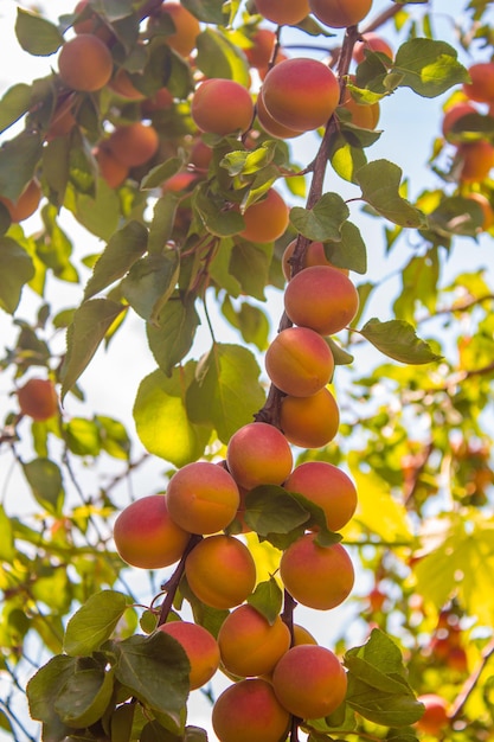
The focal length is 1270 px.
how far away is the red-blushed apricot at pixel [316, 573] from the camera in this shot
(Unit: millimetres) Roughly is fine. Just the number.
652
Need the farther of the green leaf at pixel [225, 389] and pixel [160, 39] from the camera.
pixel [160, 39]
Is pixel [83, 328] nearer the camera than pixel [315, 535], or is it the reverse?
pixel [315, 535]
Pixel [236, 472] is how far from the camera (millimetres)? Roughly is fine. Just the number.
677
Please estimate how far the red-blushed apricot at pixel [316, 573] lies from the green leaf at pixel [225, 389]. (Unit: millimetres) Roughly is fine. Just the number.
224
